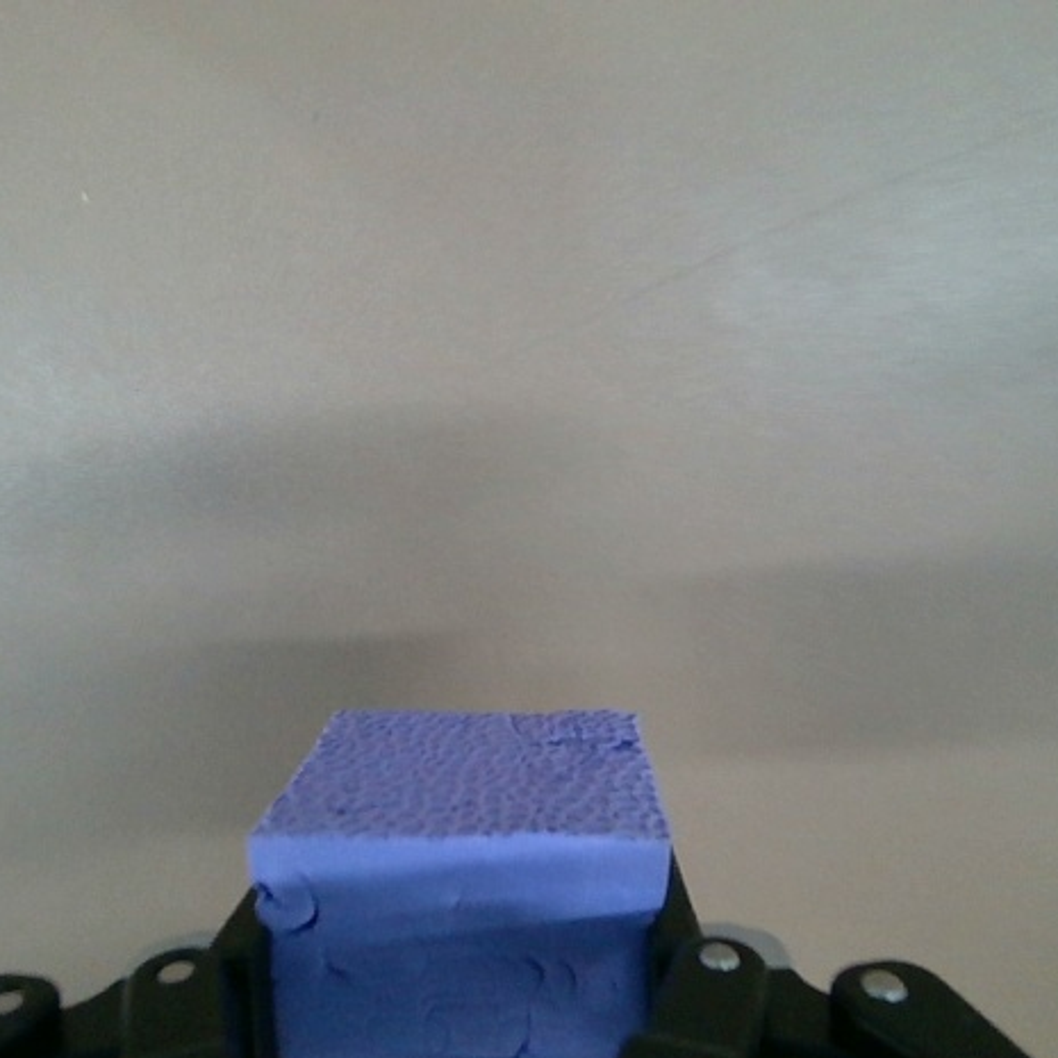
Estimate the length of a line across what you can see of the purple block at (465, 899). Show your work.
Physical size ≈ 5.6 cm
Edge pixels: (260, 901), (663, 898)
Apparent size = √((663 − 260)² + (901 − 898)²) = 403 px
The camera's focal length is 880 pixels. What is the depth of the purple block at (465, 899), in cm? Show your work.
Distance from the camera = focal length × physical size ÷ apparent size = 880 × 5.6 ÷ 403 = 12.2 cm
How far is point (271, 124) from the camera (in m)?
0.268
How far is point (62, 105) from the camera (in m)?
0.270
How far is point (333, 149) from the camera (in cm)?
26.9
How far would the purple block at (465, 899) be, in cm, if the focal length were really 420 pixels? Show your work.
Distance from the camera = focal length × physical size ÷ apparent size = 420 × 5.6 ÷ 403 = 5.8 cm
